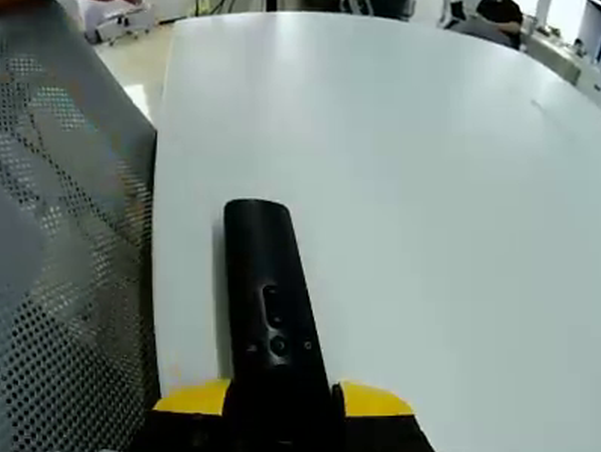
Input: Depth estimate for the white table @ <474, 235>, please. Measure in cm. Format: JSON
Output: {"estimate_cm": 19.3}
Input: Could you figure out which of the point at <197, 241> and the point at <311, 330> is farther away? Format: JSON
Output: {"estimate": "point at <197, 241>"}
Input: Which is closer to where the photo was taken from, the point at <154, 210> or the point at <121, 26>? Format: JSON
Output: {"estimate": "point at <154, 210>"}
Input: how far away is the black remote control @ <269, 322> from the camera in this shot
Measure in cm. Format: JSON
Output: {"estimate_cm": 11.8}
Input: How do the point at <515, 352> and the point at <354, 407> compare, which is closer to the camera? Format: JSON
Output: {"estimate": "point at <354, 407>"}
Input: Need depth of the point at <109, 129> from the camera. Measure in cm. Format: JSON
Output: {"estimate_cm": 19.4}
